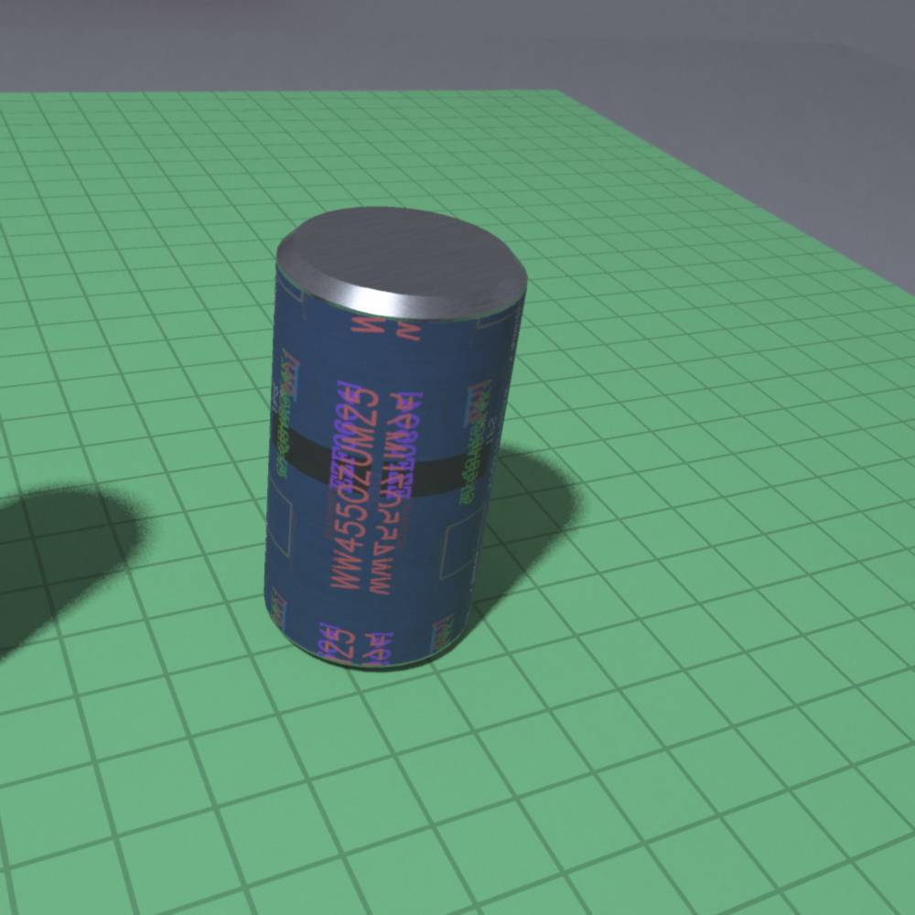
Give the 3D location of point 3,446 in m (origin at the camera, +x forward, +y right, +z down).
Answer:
(0.397, -0.165, -0.004)

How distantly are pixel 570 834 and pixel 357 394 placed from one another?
0.127 meters

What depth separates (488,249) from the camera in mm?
291

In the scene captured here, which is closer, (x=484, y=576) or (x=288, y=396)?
(x=288, y=396)

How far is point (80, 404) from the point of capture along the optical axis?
0.427 meters

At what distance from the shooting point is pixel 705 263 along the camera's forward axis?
63.4 centimetres

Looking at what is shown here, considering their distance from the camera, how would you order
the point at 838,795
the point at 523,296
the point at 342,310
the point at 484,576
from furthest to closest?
the point at 484,576 → the point at 838,795 → the point at 523,296 → the point at 342,310

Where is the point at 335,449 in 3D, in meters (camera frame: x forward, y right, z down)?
(0.282, -0.032, -0.002)

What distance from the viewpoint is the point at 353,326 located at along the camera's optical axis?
262 millimetres

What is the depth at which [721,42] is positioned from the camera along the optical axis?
5241mm

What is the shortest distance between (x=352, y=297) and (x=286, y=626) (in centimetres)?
11.2

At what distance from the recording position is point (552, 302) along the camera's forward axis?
0.563 m

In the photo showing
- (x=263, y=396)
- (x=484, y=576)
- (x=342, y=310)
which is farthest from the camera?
(x=263, y=396)

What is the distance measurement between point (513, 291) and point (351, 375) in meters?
0.046

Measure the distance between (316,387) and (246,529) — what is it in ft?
0.372

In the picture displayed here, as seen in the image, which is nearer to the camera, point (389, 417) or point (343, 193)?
point (389, 417)

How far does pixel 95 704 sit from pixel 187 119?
53.3 cm

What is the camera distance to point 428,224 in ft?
0.985

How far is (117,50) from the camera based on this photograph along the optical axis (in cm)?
379.5

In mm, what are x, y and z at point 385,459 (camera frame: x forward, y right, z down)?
(281, -18, 1)

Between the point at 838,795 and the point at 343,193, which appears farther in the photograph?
the point at 343,193

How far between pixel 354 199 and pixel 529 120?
0.804ft

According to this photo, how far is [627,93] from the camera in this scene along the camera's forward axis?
418.3cm
